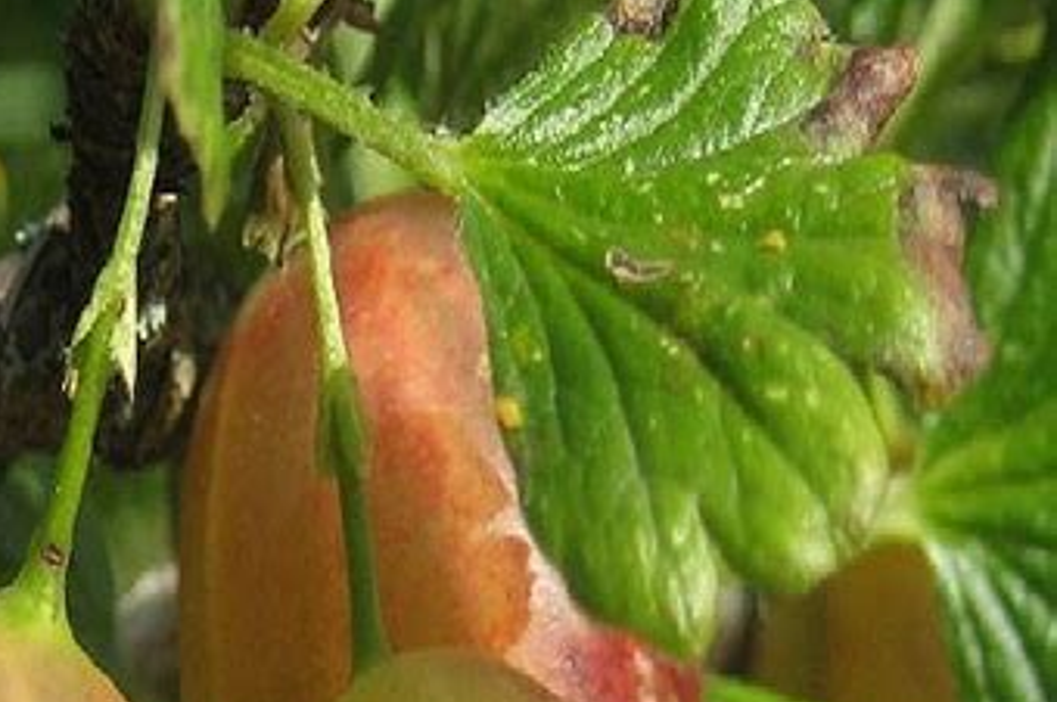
<question>What distance is the fruit stem seen at x=94, y=364 from the camera at in cm? Round it. Format: JSON</question>
<answer>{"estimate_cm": 12}</answer>
